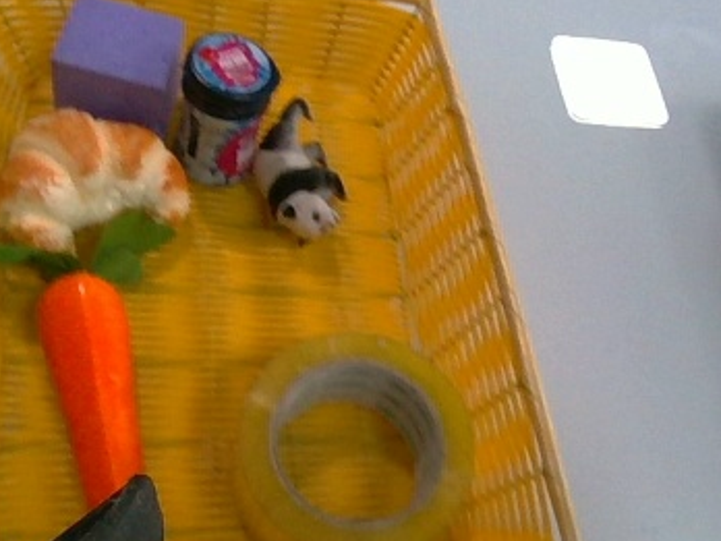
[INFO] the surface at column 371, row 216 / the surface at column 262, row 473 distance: 0.19 m
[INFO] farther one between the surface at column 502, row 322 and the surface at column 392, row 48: the surface at column 392, row 48
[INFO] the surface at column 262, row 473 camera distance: 0.36 m
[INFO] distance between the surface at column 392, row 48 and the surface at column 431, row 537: 0.31 m
